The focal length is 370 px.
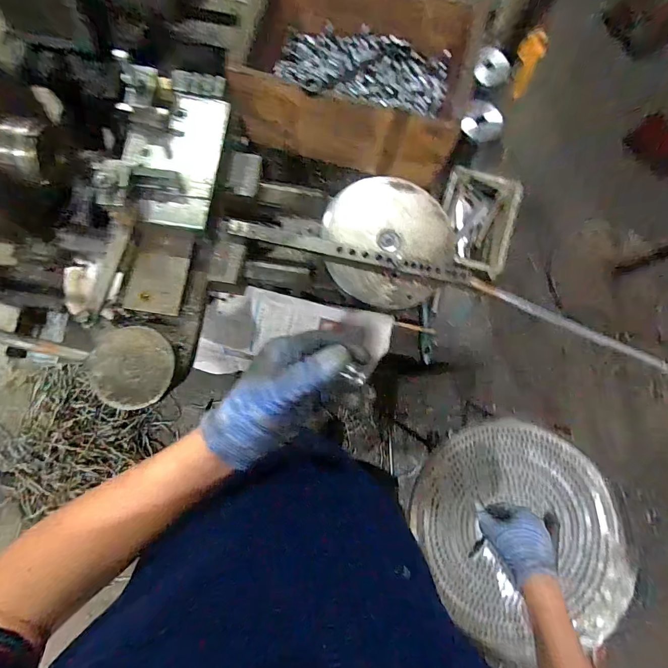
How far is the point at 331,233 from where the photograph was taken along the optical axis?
0.516 m

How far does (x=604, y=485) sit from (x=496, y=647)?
33.5 cm

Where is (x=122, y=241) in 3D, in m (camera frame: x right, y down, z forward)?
(-0.269, -0.118, 0.467)

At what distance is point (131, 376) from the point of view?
0.446 m

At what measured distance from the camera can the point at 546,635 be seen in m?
0.418

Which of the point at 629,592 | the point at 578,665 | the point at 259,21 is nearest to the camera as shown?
the point at 578,665

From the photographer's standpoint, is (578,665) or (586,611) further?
(586,611)

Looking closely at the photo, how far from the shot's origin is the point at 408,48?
64.1 cm

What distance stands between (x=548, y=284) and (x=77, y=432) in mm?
1752

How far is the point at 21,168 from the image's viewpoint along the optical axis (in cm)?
40.1

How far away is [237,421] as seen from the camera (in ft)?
0.874

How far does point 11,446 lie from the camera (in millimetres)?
1253

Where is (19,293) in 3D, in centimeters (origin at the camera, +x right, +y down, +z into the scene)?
(-59.1, -7.5, 68.9)

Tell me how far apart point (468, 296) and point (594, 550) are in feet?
1.652

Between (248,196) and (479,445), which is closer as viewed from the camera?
(248,196)

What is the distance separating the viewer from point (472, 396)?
26.37 inches

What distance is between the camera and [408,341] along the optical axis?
2.105ft

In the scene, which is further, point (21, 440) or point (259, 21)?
point (21, 440)

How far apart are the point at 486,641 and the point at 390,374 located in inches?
18.51

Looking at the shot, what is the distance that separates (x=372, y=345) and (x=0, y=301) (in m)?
0.686

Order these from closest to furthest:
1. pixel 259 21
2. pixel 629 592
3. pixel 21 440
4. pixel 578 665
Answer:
pixel 578 665, pixel 259 21, pixel 629 592, pixel 21 440

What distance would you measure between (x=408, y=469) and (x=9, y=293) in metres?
0.800

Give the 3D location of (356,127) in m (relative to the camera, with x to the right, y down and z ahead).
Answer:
(0.036, -0.331, 0.588)
